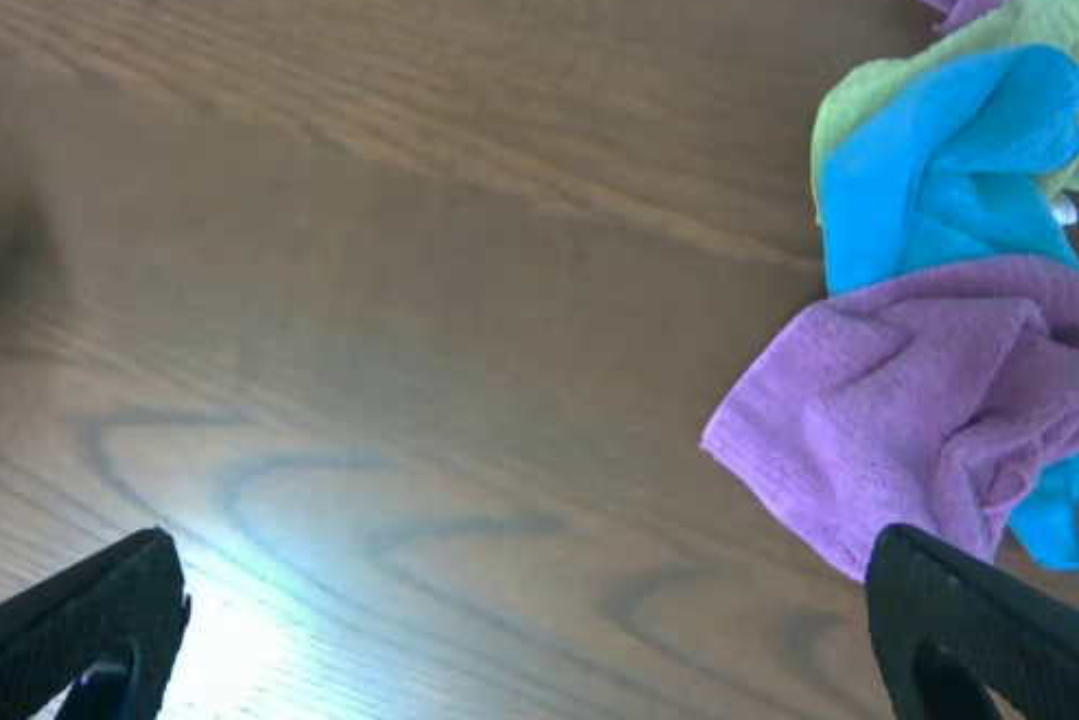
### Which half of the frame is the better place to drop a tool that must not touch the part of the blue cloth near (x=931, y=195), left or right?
Left.

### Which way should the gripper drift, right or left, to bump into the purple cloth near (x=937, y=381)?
Right.

